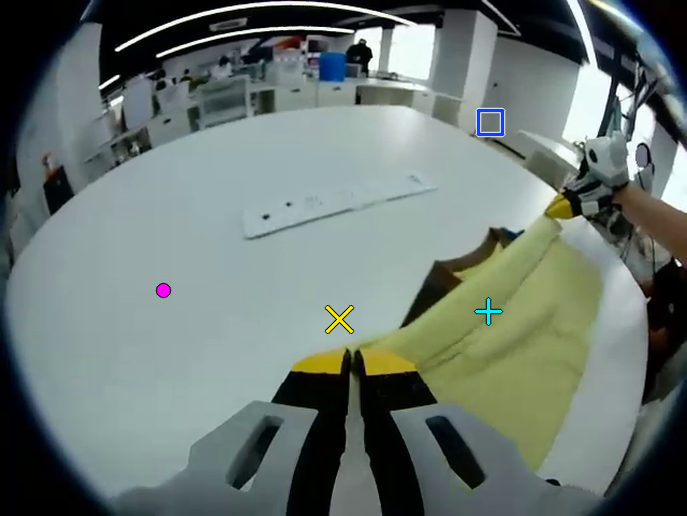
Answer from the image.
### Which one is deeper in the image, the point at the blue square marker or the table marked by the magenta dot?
point at the blue square marker

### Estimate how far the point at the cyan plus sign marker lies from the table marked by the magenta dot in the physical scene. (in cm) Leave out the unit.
31.5

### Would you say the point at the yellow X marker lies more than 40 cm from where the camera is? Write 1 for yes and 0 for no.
0

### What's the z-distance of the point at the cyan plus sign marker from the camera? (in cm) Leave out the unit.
17.2

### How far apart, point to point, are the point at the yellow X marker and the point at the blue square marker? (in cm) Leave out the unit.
505.7

